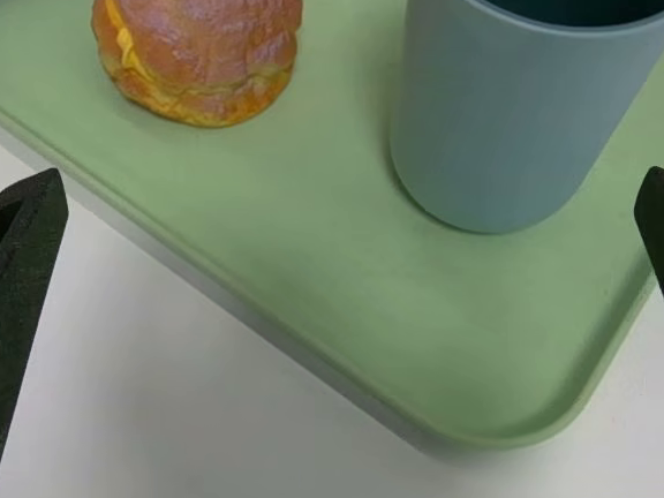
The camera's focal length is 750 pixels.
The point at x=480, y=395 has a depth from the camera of 23.5 cm.
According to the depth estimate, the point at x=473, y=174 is 22.7 cm from the camera.
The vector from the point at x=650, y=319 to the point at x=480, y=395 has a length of 6.5 cm.
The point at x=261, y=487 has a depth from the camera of 22.2 cm.
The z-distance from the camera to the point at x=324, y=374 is 23.8 cm.
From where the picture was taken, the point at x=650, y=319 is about 25.2 cm away.
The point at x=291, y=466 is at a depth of 22.6 cm.
